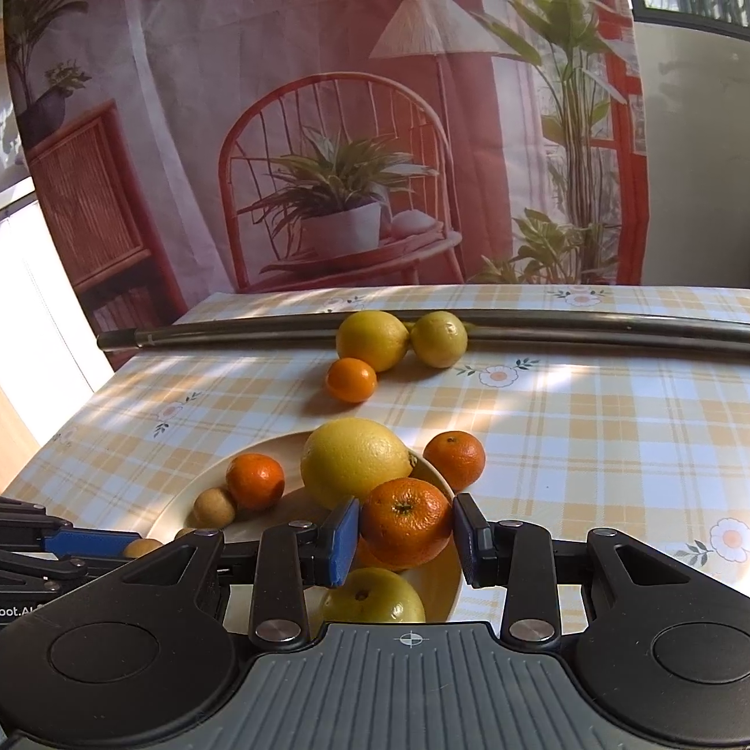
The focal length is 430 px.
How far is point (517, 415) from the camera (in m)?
0.304
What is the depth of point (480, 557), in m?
0.098
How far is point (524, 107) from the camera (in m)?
0.654
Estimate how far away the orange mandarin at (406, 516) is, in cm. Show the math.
Physical size ≈ 3.1 cm
Edge pixels: (403, 570), (409, 477)
Size in pixels = √((409 - 403)² + (570 - 477)²) = 93 px
Depth = focal length · physical size / size in pixels = 430 · 3.1 / 93 = 14.3 cm
